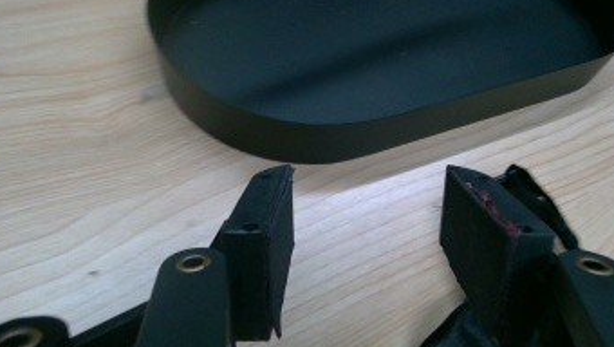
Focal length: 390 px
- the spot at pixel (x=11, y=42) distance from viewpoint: 20.7 cm
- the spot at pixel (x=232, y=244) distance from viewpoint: 7.5 cm
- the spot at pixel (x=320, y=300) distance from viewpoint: 15.1 cm
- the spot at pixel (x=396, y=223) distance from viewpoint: 17.2 cm
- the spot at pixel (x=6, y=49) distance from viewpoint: 20.4 cm
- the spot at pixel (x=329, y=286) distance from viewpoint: 15.4 cm
